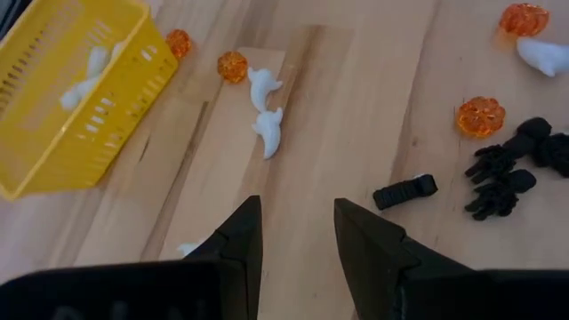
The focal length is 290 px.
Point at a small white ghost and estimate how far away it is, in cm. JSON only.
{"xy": [268, 124], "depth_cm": 19.2}
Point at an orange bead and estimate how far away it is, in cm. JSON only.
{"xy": [481, 115], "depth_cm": 16.0}
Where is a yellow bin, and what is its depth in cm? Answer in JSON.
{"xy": [60, 143], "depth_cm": 18.1}
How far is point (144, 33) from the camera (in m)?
0.191
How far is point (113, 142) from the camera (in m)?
0.222
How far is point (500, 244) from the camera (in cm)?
15.0
